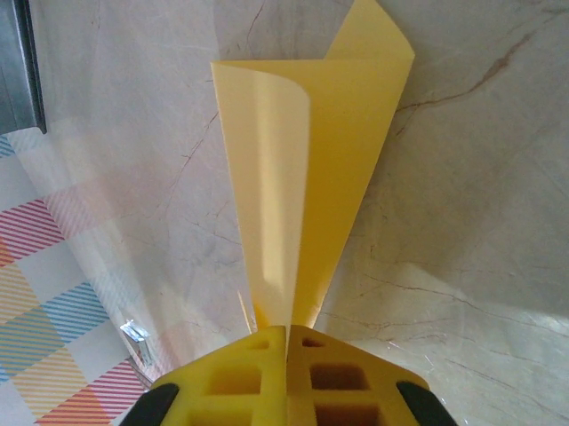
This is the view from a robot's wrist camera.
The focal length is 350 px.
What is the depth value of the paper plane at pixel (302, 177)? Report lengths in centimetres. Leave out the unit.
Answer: 8.6
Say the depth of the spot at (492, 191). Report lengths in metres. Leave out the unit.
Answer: 0.074
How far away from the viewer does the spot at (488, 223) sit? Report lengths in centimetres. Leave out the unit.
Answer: 7.7
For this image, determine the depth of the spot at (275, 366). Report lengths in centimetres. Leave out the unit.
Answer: 6.9
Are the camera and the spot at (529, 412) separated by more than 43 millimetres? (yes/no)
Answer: yes
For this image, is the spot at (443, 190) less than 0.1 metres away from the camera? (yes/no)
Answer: yes
